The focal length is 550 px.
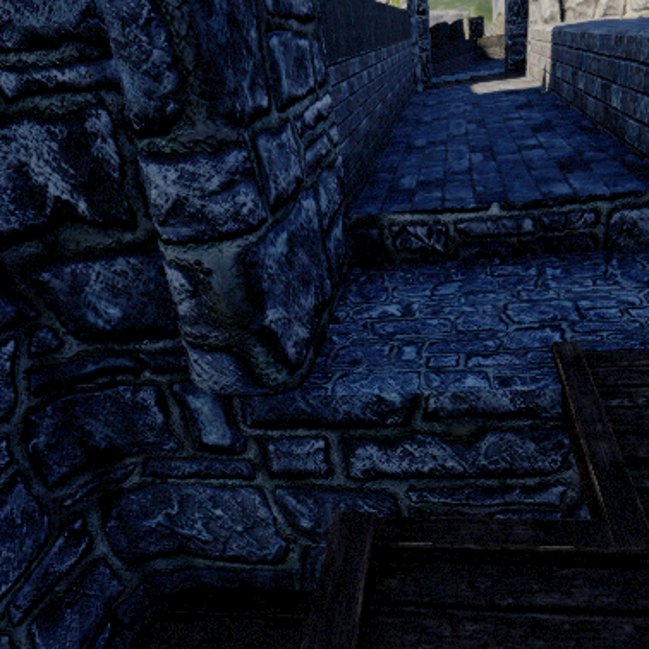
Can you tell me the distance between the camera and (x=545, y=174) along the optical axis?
4960mm

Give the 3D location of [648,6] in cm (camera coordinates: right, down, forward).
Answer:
(694, -678, 1148)

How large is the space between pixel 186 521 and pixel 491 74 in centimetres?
2006

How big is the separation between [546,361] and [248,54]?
89.3 inches

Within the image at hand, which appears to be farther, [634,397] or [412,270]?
[412,270]

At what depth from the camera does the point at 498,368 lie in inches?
124

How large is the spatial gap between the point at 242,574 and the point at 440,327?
2391 millimetres

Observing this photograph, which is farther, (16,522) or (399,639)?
(16,522)

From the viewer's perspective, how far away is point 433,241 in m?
4.60

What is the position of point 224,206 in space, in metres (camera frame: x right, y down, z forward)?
(-0.44, -0.52, 2.53)

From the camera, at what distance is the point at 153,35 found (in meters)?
2.22

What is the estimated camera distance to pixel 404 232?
182 inches

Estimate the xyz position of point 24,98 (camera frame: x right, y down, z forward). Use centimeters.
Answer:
(-140, -106, 275)

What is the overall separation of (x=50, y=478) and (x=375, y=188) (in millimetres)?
3699

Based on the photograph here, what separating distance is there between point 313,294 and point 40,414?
1.78 meters

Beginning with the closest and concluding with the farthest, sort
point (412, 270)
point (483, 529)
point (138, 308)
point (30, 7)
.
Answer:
point (483, 529) < point (30, 7) < point (138, 308) < point (412, 270)

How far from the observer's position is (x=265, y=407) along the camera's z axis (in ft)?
11.0

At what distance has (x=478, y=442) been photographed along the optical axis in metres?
3.14

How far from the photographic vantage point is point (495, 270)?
171 inches

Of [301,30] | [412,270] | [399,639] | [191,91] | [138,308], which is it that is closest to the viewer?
[399,639]

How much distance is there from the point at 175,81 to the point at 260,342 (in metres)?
1.23

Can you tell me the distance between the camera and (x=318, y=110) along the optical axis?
12.8ft

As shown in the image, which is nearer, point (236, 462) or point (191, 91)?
point (191, 91)
